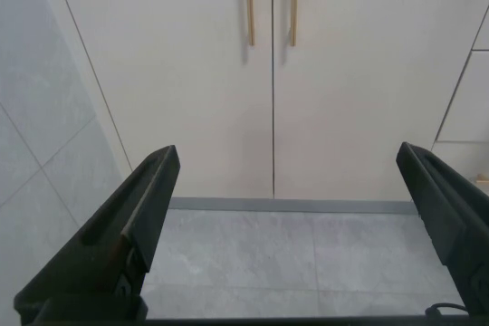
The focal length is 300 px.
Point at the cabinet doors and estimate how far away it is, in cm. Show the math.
Position in the image: (269, 91)
Edge pixels: (105, 99), (272, 99)
Span in pixels = 272 - 105 = 167 px
Real span ≈ 39.6 cm
Depth = focal length · real span / span in pixels = 300 · 39.6 / 167 = 71.1 cm
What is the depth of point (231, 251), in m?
0.929
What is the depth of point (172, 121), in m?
0.740
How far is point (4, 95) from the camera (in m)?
0.477
